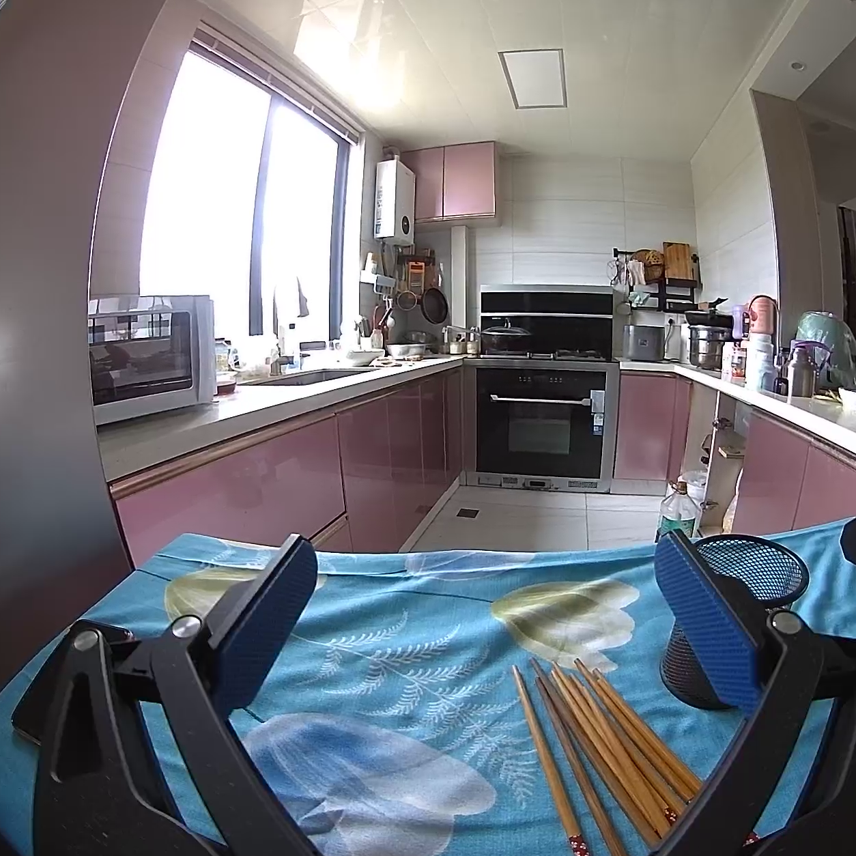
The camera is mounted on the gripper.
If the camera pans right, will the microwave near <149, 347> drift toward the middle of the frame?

no

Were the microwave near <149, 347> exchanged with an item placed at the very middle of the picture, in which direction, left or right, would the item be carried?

left

